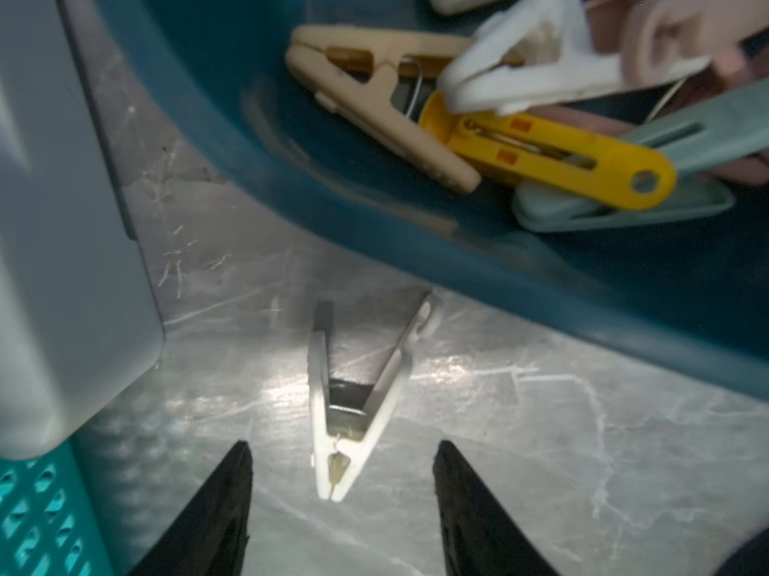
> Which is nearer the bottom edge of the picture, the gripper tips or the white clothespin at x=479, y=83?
the gripper tips
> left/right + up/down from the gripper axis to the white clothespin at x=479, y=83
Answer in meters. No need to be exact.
right by 0.03m and up by 0.09m
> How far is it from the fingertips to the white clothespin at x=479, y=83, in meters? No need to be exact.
0.09m
